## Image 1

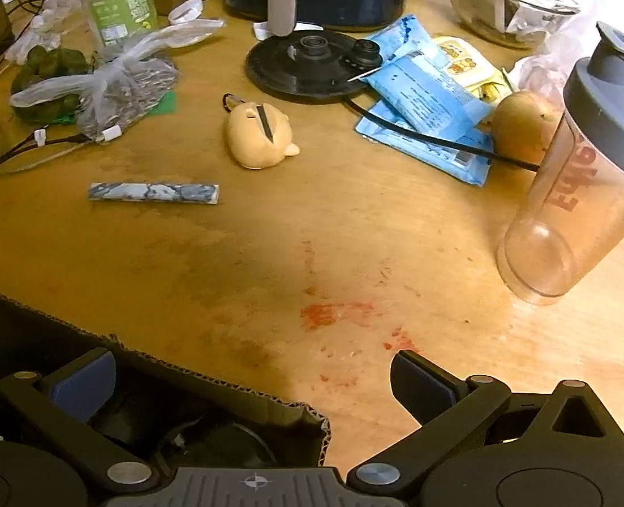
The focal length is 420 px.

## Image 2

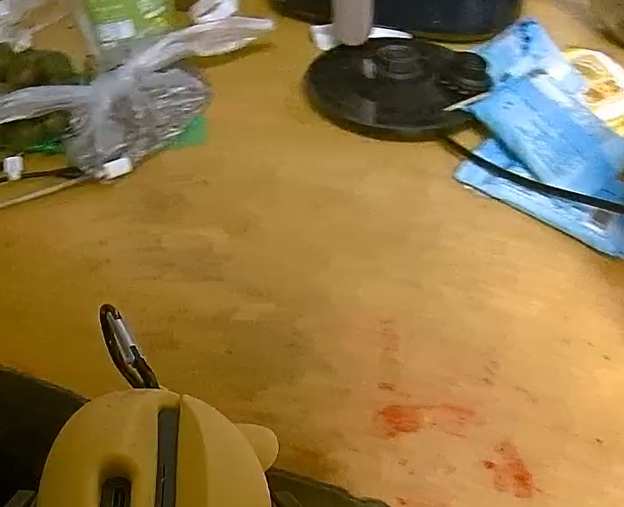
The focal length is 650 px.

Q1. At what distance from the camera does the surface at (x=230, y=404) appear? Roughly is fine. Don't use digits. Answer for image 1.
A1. one hundred ninety-four millimetres

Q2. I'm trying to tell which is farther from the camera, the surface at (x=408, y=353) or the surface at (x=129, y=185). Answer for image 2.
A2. the surface at (x=129, y=185)

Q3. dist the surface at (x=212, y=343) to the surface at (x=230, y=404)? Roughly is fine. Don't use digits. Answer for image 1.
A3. seventy-eight millimetres

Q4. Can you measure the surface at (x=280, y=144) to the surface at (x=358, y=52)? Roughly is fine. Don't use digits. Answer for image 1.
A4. one hundred sixty-three millimetres

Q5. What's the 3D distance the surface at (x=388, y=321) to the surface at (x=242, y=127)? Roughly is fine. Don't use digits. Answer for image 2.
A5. two hundred twelve millimetres

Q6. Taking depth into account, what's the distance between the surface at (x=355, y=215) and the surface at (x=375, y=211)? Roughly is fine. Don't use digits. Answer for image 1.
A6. seventeen millimetres

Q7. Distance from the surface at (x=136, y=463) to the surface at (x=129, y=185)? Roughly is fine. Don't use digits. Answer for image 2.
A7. three hundred seventy millimetres

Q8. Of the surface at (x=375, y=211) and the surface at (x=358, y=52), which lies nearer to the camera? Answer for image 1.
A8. the surface at (x=375, y=211)

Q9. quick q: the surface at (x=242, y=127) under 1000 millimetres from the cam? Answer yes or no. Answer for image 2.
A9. yes

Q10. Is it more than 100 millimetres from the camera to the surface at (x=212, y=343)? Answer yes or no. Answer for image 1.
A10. yes

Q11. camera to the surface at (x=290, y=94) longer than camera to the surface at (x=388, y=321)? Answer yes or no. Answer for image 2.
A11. yes

